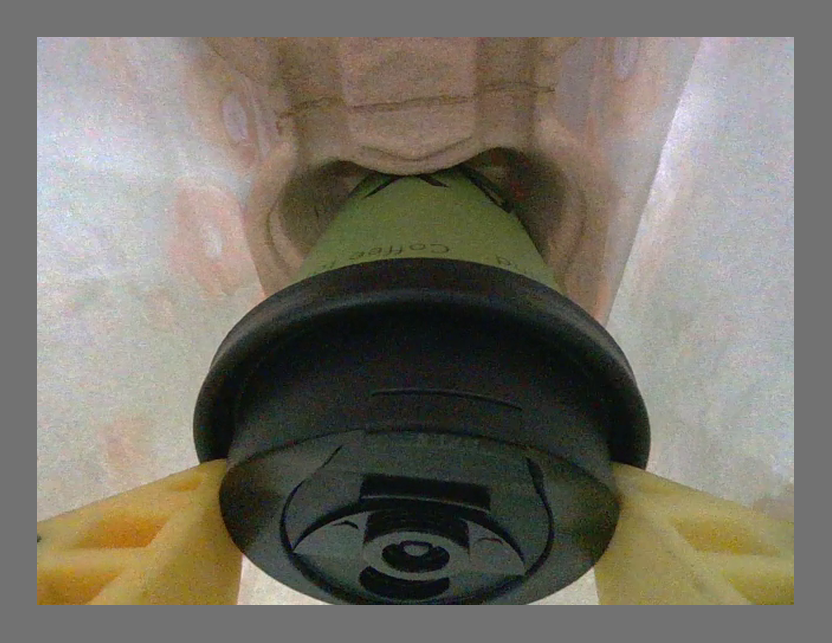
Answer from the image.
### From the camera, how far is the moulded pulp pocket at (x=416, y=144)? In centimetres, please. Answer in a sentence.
I'd say 12.3 cm.

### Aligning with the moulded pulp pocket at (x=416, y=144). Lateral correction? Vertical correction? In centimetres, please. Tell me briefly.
0.1 cm left and 5.9 cm up, roughly.

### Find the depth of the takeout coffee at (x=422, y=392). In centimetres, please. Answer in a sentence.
The depth is 6.2 cm.

